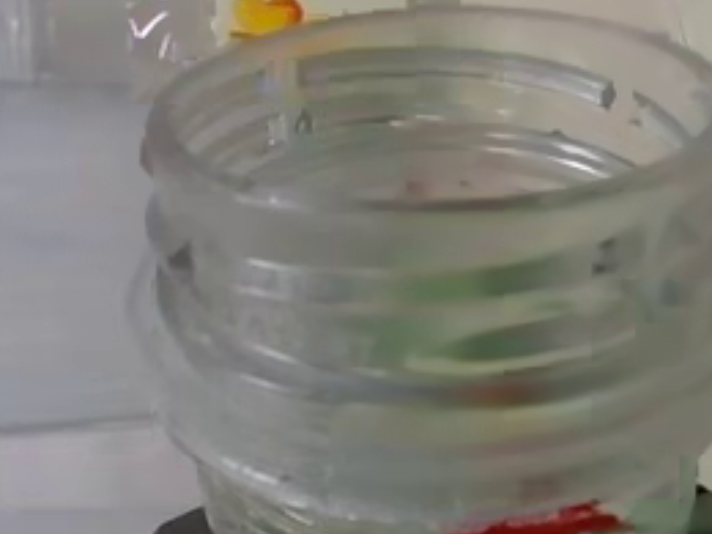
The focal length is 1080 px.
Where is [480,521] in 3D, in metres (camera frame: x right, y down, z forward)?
(0.007, 0.014, 0.058)

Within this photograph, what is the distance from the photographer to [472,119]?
0.075 m

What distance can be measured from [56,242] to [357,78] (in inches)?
15.28

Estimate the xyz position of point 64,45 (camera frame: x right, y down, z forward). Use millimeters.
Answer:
(-120, -90, 453)

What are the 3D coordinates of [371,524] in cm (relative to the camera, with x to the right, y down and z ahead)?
(0.1, 1.4, 5.9)

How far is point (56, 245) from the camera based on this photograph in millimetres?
443

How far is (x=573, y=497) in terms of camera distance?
0.195 feet

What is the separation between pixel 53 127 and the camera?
0.468 m

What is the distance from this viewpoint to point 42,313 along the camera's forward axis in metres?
0.431

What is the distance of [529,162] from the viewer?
7.5 centimetres

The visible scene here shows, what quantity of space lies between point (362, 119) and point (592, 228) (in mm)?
22

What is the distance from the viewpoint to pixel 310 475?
59mm

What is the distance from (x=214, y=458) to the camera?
6.3 cm

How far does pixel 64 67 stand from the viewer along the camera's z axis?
0.454m
